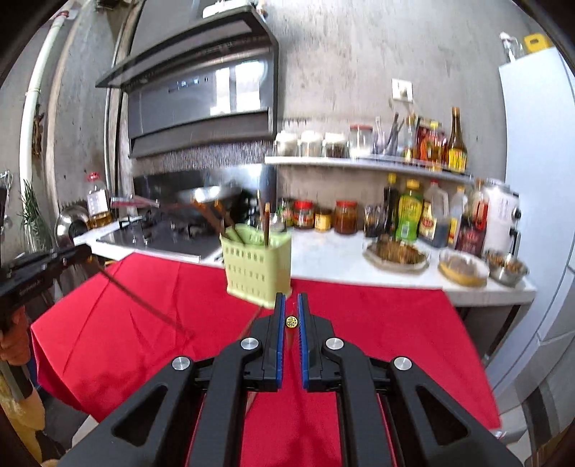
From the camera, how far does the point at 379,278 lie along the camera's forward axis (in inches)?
21.63

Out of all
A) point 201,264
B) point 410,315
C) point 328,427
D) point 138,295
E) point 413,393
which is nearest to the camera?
point 413,393

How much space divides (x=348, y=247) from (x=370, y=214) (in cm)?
18.2

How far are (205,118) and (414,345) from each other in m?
1.08

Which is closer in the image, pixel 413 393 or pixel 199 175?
pixel 413 393

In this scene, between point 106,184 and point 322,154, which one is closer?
point 322,154

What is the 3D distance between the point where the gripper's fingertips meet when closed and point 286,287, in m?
0.34

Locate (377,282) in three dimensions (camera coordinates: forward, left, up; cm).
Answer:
(52.9, -22.4, -9.6)

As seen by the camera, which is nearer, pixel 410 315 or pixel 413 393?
pixel 413 393

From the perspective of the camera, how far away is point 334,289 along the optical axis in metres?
0.50

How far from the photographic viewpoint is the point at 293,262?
0.65 meters

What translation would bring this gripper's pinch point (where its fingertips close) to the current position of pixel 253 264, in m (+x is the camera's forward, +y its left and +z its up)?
(0.295, 0.072, 0.000)

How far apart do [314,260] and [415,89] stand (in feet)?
2.66

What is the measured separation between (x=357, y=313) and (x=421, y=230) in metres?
0.57

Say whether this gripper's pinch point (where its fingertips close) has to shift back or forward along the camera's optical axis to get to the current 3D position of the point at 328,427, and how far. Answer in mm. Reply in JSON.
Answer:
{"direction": "forward", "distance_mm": 76}

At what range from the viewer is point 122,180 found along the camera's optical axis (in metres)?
1.12

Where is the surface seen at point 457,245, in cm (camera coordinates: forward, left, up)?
(64.5, -61.6, 0.1)

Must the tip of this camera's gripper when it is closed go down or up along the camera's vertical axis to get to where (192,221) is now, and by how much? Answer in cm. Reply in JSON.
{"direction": "up", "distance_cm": 12.4}

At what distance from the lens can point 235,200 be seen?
812 millimetres

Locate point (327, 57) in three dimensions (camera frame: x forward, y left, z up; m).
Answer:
(0.656, -0.155, 0.775)

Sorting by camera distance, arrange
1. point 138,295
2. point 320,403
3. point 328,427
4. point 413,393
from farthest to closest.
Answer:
1. point 138,295
2. point 320,403
3. point 328,427
4. point 413,393

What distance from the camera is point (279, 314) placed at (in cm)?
9.7

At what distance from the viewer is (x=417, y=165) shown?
66.5 cm

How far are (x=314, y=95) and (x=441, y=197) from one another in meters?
0.64

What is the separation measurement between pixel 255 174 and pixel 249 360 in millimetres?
935

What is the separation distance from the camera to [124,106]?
2.990 feet

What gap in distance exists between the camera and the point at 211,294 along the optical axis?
48.0 cm
